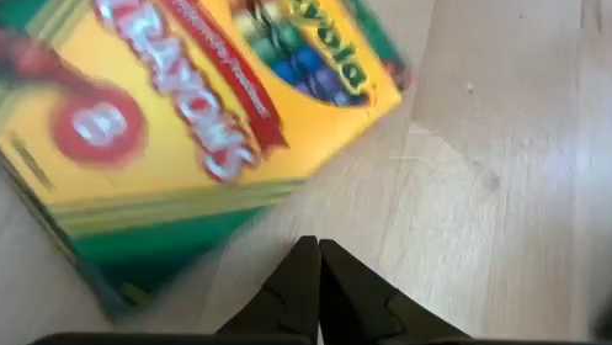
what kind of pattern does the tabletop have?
light wood grain
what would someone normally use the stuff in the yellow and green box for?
it's normally used for drawing and coloring.
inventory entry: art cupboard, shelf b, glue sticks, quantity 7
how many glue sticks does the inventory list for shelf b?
the inventory lists 7 glue sticks for shelf b.
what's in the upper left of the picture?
a box of crayons
The yellow-and-green crayon box at (173, 95) vs the spot at pixel (285, 286): is the first one farther from the camera? (yes/no)
yes
